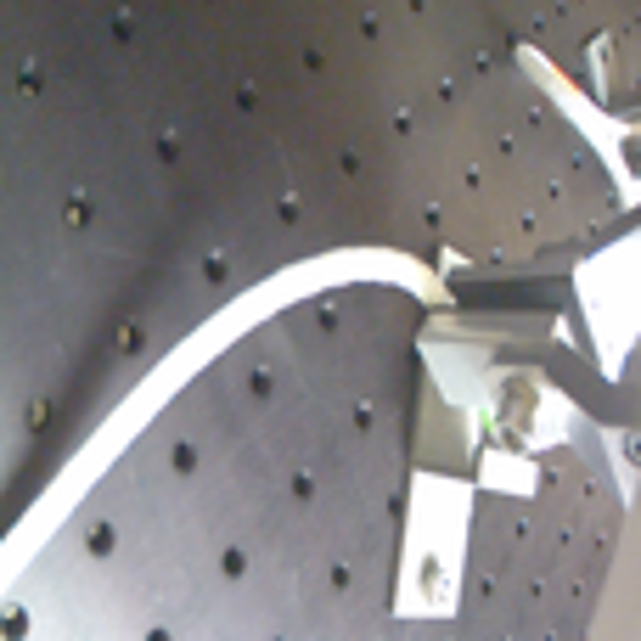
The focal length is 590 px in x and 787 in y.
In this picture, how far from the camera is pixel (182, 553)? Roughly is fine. About 13 centimetres.
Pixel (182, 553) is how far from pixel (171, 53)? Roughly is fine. About 9 centimetres, straight-line.
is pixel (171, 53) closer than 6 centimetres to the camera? No.
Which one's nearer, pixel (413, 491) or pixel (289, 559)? Pixel (289, 559) is the nearer one.
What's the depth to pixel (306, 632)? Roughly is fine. Its depth is about 15 centimetres.
